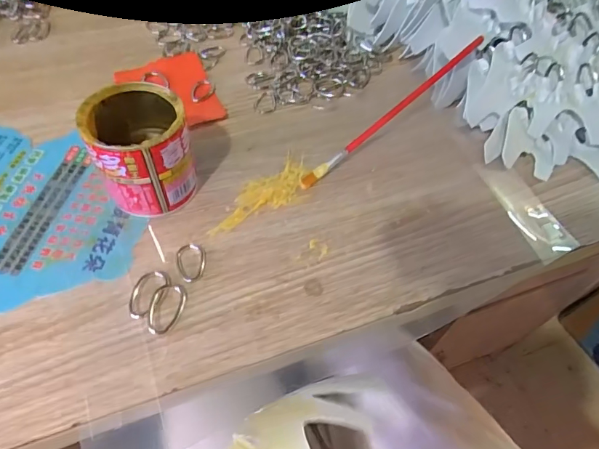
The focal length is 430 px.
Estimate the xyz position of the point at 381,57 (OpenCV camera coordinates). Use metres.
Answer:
(0.083, -0.169, 0.430)

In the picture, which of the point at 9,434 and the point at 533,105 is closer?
the point at 9,434

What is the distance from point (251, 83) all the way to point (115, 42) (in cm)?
14.7

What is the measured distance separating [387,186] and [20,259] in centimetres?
26.4

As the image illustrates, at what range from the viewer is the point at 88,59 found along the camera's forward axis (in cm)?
40.9

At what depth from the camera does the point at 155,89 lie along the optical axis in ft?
0.954

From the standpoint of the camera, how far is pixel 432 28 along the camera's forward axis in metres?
0.383

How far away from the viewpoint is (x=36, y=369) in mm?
247

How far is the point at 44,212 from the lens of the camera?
12.20 inches

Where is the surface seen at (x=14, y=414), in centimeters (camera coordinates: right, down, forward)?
(-15.2, 10.2, 23.3)

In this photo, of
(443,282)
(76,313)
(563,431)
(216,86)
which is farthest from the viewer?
(563,431)

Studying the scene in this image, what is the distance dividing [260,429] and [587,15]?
418 millimetres

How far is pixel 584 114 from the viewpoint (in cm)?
35.6

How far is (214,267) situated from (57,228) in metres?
0.115

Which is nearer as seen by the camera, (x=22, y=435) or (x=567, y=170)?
(x=22, y=435)

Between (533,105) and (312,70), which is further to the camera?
(312,70)

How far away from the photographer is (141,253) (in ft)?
0.967

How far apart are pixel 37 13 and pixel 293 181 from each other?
0.342m

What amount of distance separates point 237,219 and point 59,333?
0.132 metres

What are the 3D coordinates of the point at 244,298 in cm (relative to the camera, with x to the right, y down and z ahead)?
(-3.6, 4.9, 28.0)

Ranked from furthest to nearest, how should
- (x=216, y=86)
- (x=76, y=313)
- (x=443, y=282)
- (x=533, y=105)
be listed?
(x=216, y=86), (x=533, y=105), (x=443, y=282), (x=76, y=313)

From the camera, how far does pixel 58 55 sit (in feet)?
1.347

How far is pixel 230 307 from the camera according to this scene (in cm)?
27.6
